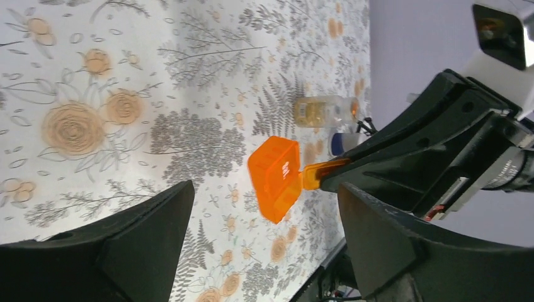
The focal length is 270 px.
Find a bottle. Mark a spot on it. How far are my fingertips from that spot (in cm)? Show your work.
Where the fingertips would meet: pixel (264, 188), depth ≈ 14.9 cm
Bottle: pixel (327, 111), depth ≈ 41.0 cm
Forward = object depth - fingertip depth = 41.0 - 14.9 = 26.1 cm
Right of the fingertips ≈ 9.1 cm
Down from the fingertips ≈ -8.3 cm
Total distance = sqrt(forward^2 + right^2 + down^2) = sqrt(26.1^2 + 9.1^2 + (-8.3)^2) = 28.9 cm
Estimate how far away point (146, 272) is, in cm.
9.2
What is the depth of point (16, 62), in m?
0.173
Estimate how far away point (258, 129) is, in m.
0.373
